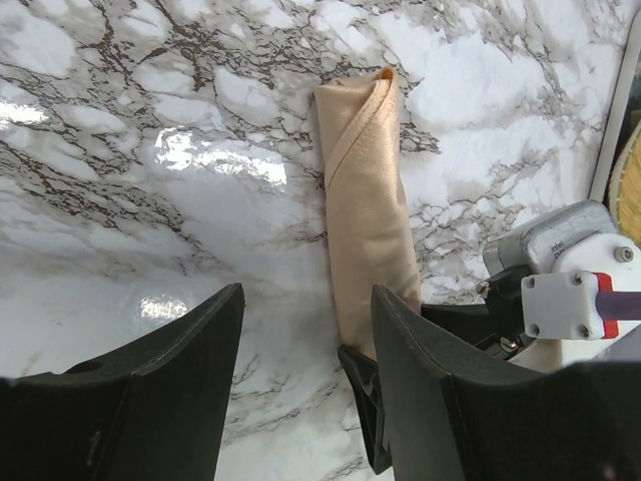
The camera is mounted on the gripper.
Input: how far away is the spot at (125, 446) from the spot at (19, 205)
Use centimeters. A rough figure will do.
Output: Looks like 15 cm.
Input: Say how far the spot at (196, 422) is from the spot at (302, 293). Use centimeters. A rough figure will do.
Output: I'd say 16 cm.
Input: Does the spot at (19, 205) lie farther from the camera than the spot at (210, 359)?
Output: Yes
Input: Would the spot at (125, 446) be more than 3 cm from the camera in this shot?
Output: Yes
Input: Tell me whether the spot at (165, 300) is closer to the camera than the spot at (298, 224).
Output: Yes
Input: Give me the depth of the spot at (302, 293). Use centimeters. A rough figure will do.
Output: Maybe 26 cm.
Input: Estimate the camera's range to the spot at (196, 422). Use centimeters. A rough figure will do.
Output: It's about 9 cm away.
